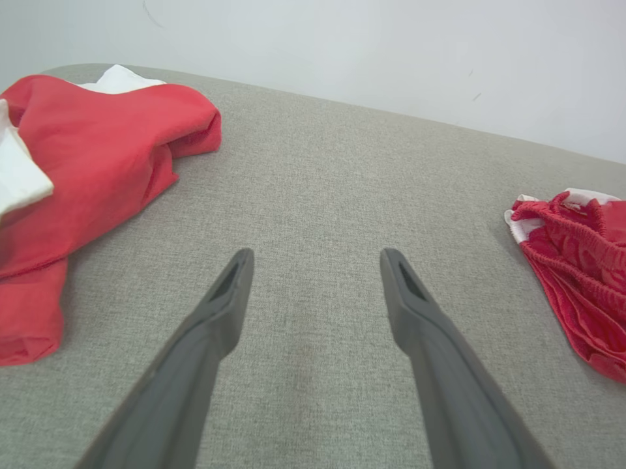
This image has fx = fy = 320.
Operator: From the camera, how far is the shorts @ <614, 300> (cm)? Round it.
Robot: approx. 19 cm
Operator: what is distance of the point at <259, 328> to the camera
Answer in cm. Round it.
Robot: approx. 18 cm
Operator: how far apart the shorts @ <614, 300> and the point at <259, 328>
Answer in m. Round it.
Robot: approx. 0.22 m
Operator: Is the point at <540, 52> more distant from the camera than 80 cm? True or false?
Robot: false
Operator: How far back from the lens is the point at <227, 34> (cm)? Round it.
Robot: approx. 50 cm
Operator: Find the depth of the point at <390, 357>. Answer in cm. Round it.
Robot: approx. 18 cm
